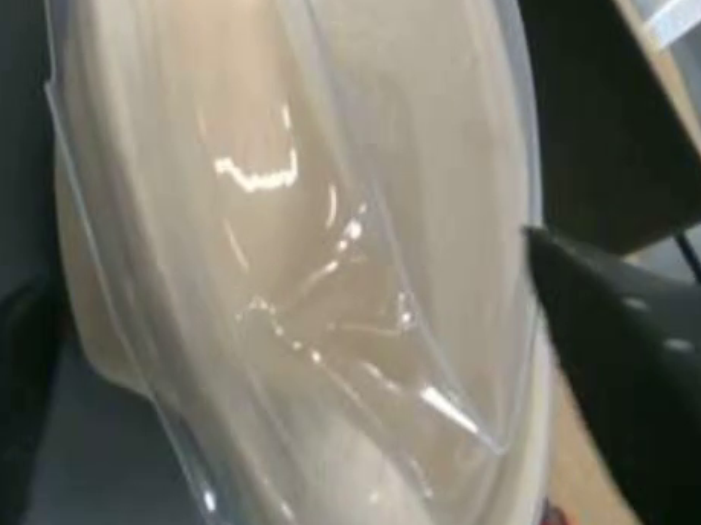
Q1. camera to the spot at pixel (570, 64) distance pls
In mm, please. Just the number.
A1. 378

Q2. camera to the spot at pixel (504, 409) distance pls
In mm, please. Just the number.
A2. 174

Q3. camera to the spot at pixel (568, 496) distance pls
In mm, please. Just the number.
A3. 347

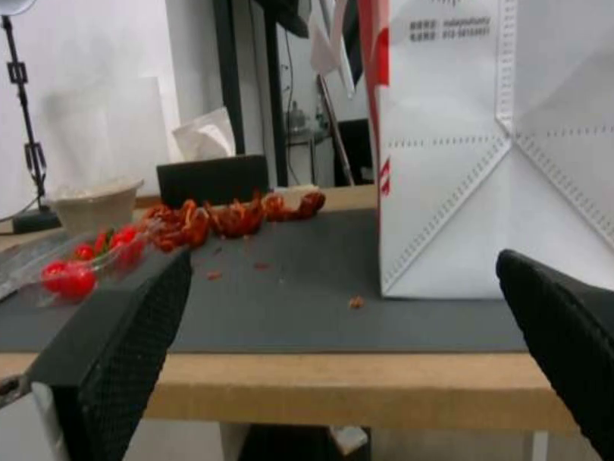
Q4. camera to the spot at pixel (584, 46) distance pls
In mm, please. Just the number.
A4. 254

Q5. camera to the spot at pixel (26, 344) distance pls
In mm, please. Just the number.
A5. 322

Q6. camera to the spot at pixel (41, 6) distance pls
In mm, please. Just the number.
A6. 945

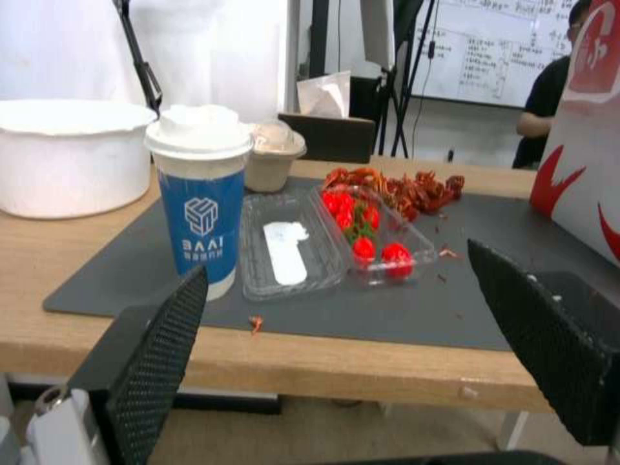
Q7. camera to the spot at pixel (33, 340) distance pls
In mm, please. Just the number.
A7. 247

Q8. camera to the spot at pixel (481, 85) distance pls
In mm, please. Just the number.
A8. 2561

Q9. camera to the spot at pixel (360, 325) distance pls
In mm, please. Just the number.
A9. 291

